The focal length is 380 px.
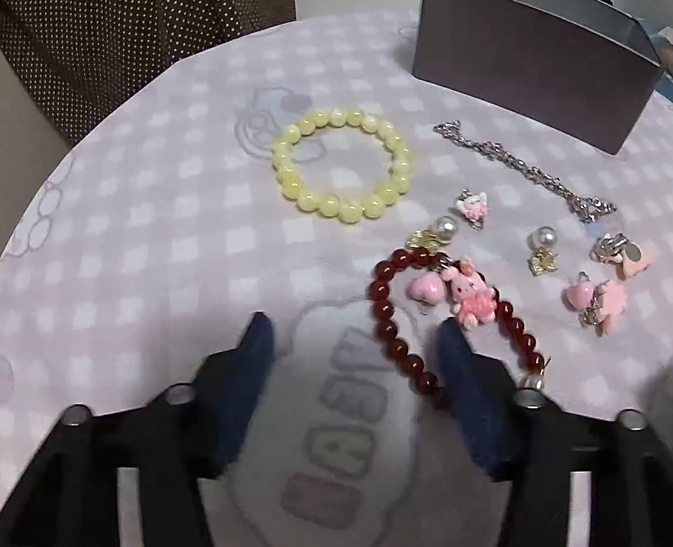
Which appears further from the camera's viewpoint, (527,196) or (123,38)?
(123,38)

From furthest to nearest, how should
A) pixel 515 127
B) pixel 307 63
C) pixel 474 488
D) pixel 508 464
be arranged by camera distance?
pixel 307 63
pixel 515 127
pixel 474 488
pixel 508 464

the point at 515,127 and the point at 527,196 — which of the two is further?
the point at 515,127

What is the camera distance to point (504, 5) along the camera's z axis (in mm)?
137

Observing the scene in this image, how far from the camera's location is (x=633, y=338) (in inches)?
4.76

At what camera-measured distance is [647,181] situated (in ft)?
0.536

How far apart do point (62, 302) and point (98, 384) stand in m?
0.045

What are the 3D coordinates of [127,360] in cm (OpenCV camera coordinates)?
(-7.9, 3.5, 12.3)

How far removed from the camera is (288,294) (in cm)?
13.7

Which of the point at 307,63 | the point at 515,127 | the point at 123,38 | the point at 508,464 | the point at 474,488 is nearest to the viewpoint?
the point at 508,464

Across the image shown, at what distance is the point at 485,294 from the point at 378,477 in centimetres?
7.4

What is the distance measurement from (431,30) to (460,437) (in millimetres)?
199

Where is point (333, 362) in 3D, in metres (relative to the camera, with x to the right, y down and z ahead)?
(-0.001, 0.030, 0.124)

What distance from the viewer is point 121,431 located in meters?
0.072

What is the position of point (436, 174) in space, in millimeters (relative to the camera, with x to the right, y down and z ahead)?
(46, -45, 164)

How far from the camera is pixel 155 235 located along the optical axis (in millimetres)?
150

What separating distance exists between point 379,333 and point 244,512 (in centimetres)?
7.7

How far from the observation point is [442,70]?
190 millimetres

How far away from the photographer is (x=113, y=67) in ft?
1.648

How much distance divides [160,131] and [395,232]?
0.466ft

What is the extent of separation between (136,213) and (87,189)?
0.043 meters

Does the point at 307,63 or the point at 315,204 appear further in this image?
the point at 307,63

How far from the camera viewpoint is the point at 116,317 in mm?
131
